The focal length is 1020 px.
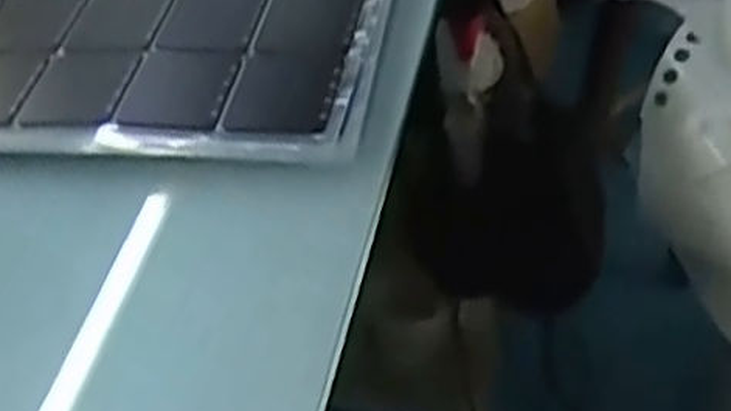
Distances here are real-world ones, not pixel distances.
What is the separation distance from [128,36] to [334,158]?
0.154m

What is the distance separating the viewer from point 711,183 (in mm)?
705

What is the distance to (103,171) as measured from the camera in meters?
0.492

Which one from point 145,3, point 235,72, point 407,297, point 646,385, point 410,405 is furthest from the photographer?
point 410,405

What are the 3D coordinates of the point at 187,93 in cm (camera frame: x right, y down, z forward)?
(-9.2, -5.7, 51.8)

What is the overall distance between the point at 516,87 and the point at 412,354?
1.138ft

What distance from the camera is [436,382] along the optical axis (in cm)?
108.8

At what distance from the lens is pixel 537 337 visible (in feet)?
2.766

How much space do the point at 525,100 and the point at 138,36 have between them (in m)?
0.411

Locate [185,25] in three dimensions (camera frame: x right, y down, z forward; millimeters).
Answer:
(-94, -94, 527)

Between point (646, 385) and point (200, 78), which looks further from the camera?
point (646, 385)

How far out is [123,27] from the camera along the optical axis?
538mm

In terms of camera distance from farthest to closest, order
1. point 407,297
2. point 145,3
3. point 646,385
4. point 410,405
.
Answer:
point 410,405 → point 407,297 → point 646,385 → point 145,3

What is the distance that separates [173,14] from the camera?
21.20 inches

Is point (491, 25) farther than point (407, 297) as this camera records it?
No

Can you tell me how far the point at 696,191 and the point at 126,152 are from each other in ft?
1.384

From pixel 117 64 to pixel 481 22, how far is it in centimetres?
37.6

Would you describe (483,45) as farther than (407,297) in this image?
No

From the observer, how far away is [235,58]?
1.691 ft

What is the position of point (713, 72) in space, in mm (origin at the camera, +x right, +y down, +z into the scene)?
(247, -95, 731)

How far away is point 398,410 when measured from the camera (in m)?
1.157

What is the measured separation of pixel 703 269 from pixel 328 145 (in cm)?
40.4

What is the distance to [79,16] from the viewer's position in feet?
1.819
